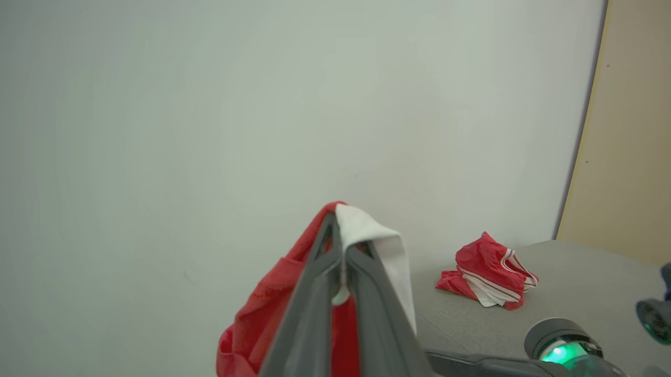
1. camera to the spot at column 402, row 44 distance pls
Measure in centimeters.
68.0
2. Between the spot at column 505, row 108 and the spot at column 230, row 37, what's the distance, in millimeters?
970
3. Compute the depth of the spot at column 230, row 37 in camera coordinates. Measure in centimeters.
49.0
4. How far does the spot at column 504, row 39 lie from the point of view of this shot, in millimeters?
861
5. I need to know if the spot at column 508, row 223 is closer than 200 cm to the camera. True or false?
True.
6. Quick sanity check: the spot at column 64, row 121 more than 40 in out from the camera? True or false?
False.
